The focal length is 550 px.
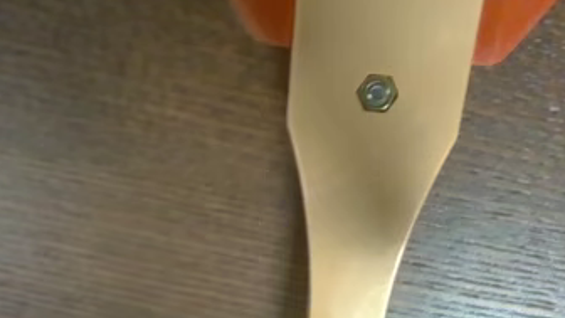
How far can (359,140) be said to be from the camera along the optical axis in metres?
0.109

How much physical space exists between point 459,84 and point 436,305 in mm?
61

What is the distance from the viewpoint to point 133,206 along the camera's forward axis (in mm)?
136

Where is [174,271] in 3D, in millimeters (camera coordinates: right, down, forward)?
(-28, 29, 141)

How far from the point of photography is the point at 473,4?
0.327 feet

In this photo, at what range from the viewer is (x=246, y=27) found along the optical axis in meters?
0.121

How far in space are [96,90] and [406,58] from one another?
71mm

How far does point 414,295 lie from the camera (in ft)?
0.449

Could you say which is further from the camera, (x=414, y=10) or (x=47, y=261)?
(x=47, y=261)

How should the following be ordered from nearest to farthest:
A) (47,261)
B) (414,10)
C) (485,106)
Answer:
(414,10), (485,106), (47,261)

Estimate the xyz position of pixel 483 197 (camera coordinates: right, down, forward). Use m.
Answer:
(0.048, 0.009, 0.128)

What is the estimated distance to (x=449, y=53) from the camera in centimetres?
10.3

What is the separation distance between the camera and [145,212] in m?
0.136

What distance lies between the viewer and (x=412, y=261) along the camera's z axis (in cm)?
13.4

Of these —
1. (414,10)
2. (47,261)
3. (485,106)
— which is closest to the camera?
(414,10)

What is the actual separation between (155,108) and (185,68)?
0.012 meters

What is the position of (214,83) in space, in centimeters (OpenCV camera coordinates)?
(-1.5, -1.7, 12.6)

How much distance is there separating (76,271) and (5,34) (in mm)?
60

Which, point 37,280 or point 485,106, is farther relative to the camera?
point 37,280

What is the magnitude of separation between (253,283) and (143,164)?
0.041m

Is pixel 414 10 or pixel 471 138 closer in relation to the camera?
pixel 414 10

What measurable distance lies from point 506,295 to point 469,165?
0.120 ft

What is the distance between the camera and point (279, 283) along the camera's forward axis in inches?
5.48
